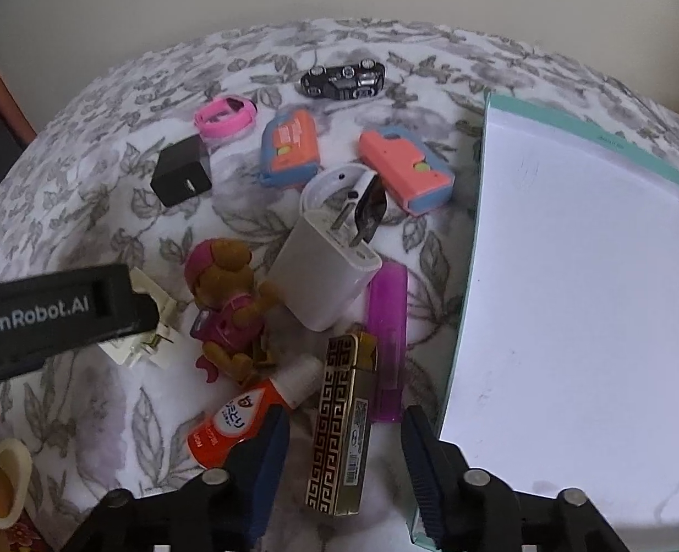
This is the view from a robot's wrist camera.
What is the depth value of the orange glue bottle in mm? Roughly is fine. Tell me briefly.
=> About 137 mm from the camera.
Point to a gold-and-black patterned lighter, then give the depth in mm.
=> (344, 426), 128 mm
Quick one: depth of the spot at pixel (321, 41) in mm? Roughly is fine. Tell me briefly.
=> Depth: 371 mm.
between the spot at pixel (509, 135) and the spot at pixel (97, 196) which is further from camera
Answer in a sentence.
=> The spot at pixel (97, 196) is more distant.
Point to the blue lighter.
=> No blue lighter in view, so I can't say.
